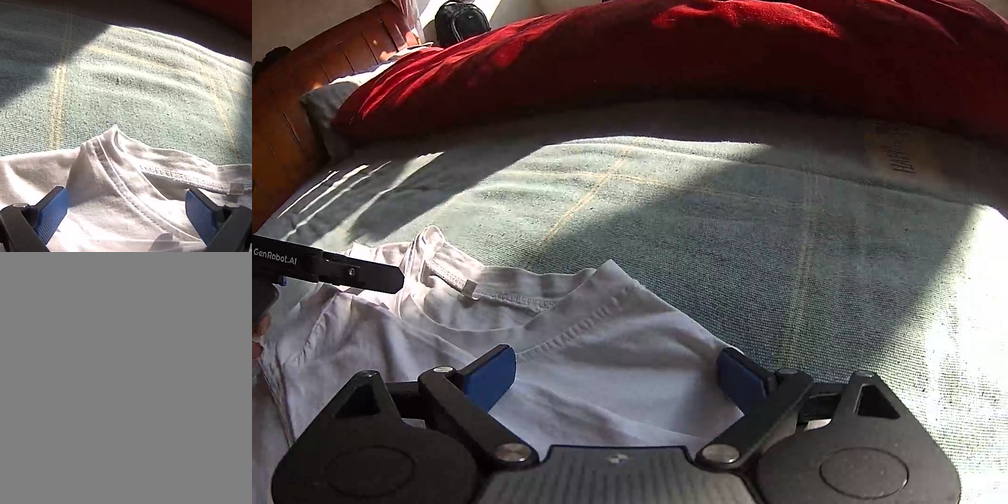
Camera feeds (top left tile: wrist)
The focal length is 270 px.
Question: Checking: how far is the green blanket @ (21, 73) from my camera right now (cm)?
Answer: 20 centimeters

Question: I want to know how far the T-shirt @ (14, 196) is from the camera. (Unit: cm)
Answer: 14 centimeters

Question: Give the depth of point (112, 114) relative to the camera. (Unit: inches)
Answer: 8 inches

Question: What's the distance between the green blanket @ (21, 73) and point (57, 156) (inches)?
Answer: 3 inches

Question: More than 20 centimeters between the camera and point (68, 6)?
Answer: yes

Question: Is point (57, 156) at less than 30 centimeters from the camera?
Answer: yes

